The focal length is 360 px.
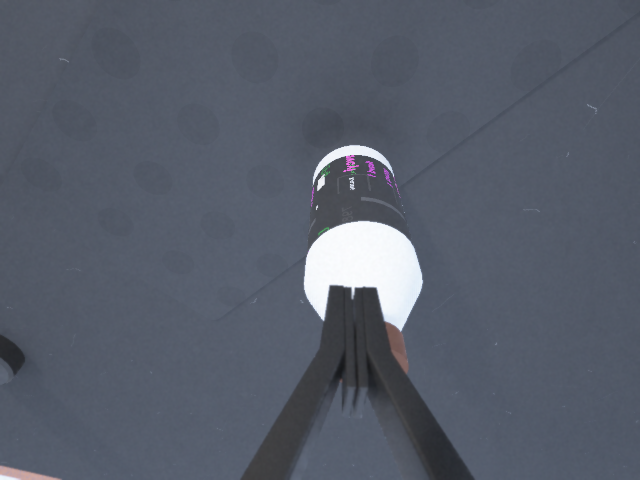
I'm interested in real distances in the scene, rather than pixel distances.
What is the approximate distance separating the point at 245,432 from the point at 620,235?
50.0cm

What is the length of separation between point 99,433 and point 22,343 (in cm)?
21.8

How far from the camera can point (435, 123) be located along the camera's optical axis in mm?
232

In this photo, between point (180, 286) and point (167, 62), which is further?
point (180, 286)

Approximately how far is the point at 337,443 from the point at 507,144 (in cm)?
47.5

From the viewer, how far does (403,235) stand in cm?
17.5

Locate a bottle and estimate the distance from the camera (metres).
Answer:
[362, 238], 0.162 metres

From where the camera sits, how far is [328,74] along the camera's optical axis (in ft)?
0.71

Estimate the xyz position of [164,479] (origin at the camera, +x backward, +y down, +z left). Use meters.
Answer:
(-0.638, 0.425, 0.276)

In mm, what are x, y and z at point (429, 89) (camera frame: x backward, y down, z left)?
(-219, -92, -67)

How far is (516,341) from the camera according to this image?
14.59 inches

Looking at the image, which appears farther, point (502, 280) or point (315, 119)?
point (502, 280)

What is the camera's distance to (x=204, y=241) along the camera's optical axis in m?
0.30

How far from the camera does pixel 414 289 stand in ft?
0.54

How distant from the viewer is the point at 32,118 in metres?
0.24

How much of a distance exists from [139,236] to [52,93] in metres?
0.12

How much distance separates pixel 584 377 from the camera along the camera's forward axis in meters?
0.41

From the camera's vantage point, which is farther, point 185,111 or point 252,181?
point 252,181
